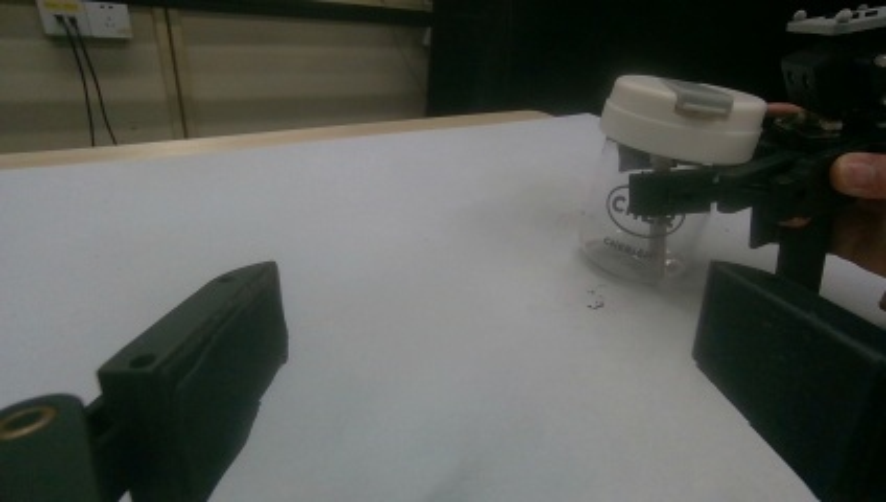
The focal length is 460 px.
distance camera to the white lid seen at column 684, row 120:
23.2 centimeters
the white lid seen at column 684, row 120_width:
3.7 centimeters
